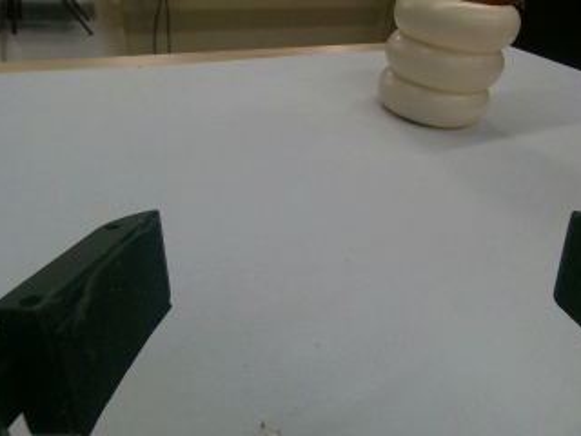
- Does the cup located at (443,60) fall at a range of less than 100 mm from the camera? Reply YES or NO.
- NO
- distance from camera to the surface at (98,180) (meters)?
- 0.241 m
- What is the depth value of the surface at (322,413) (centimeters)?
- 14.1 cm
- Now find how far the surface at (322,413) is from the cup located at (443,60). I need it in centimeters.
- 27.9 cm
